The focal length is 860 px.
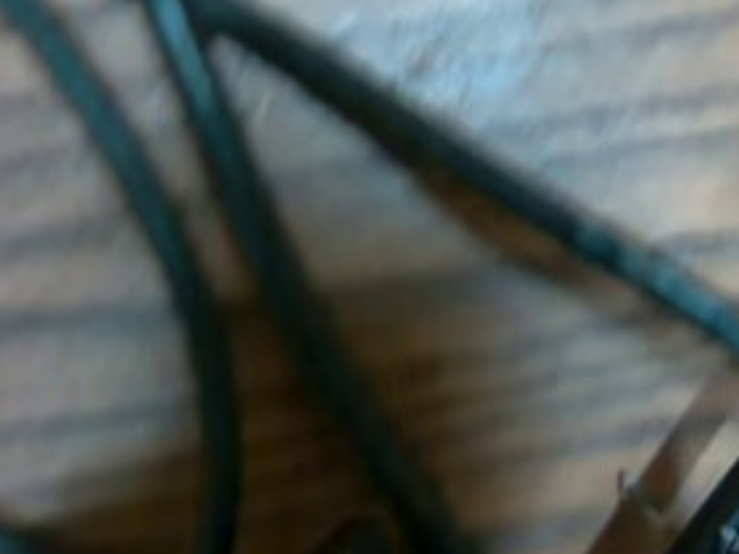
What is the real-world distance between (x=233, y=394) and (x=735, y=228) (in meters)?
0.06

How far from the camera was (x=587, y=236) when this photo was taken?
0.322ft

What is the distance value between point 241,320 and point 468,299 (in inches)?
0.99

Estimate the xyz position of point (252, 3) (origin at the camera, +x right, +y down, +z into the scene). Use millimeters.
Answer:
(-12, -30, 99)

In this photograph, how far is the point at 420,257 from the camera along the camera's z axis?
100 mm

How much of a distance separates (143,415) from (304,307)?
0.067 ft

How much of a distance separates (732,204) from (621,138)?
0.64 inches

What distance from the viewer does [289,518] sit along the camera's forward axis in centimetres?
10.0

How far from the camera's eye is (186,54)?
9.8 cm

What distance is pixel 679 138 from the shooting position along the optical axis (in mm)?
99

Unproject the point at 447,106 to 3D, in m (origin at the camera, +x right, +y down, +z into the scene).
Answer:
(0.009, -0.020, 0.099)

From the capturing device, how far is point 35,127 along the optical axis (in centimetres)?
10.0

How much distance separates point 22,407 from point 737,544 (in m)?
0.08

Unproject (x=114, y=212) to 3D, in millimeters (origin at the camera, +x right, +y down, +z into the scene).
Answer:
(-26, -7, 100)

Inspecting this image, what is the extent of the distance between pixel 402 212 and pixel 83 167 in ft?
0.11

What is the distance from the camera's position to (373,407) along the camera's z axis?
0.10 meters

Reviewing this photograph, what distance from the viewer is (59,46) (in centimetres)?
9.8

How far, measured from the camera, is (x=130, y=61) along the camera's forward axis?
99 millimetres
